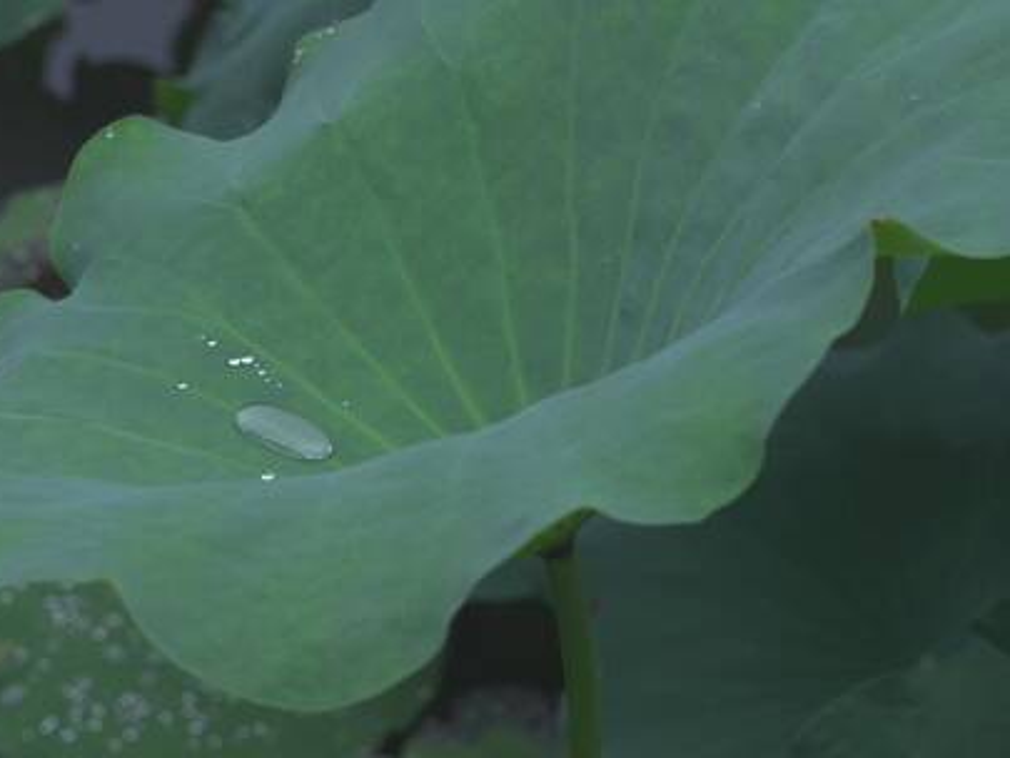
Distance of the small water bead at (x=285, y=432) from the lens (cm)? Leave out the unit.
108
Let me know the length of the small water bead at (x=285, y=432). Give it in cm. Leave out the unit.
3
